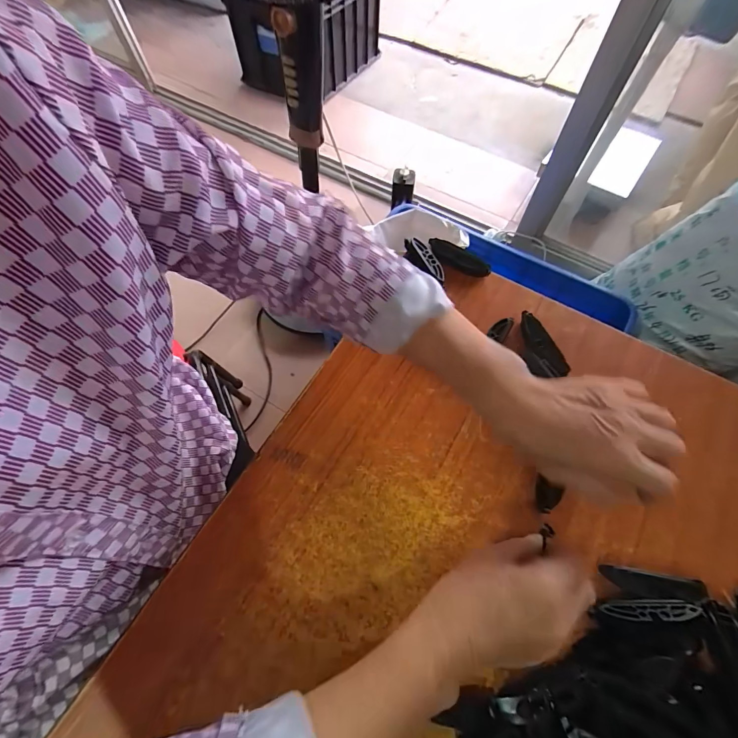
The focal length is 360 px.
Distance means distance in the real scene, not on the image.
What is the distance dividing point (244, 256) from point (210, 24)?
7.902ft

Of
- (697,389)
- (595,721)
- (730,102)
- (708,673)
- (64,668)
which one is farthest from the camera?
(730,102)

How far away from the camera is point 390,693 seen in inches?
7.89

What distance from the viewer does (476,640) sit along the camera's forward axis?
0.219 m

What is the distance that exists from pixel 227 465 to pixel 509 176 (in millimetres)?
1428

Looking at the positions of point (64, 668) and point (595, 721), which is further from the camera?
point (64, 668)

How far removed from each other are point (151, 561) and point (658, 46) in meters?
1.243

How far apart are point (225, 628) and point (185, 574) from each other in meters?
0.055

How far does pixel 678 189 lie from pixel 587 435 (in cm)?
148.4

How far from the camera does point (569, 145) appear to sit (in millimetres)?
904

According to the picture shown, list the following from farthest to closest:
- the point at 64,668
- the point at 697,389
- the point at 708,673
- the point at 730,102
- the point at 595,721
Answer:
the point at 730,102 > the point at 697,389 > the point at 64,668 > the point at 708,673 > the point at 595,721

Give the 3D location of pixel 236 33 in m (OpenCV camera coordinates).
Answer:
(-0.499, -1.270, 1.438)

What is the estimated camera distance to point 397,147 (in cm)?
150.7

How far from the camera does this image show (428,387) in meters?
0.373

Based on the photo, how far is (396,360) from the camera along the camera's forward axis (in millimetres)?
383

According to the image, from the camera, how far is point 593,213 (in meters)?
1.192

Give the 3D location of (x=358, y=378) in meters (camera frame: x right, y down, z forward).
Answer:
(-0.010, 0.011, 0.379)

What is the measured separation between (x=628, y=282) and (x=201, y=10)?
7.644 ft

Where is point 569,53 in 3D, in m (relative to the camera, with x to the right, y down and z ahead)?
(0.885, -1.383, 1.608)

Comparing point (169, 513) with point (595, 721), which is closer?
point (595, 721)

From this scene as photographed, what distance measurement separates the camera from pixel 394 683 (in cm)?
20.4

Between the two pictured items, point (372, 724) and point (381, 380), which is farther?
point (381, 380)

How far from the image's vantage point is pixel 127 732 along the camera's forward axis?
0.256 metres
